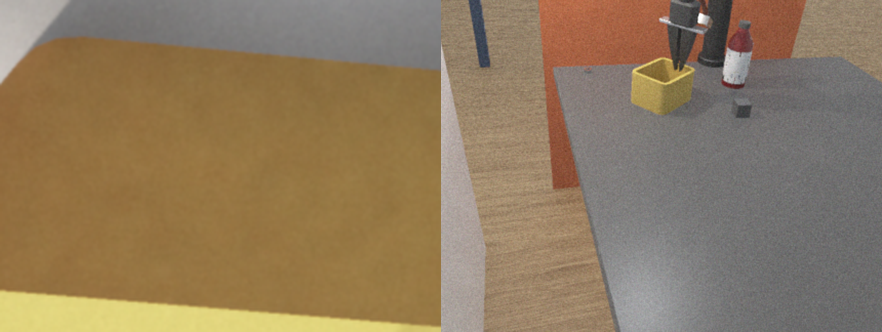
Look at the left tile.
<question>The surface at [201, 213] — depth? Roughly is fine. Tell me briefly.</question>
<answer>Estimated at 121 millimeters.</answer>
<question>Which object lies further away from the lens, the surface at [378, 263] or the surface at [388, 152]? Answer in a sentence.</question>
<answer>That's the surface at [388, 152].</answer>
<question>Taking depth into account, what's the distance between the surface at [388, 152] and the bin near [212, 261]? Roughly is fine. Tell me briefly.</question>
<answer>Somewhere around 42 millimeters.</answer>
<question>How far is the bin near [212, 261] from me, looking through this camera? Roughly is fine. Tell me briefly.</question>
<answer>Roughly 111 millimeters.</answer>
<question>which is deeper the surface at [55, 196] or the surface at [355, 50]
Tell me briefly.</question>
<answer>The surface at [355, 50], by depth.</answer>
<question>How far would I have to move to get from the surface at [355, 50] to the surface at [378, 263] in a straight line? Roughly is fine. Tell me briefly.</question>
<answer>Straight line: 67 millimeters.</answer>
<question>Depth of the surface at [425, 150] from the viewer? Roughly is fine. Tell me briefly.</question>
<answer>Looks like 138 millimeters.</answer>
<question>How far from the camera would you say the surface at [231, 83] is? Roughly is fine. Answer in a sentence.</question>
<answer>The depth is 158 millimeters.</answer>
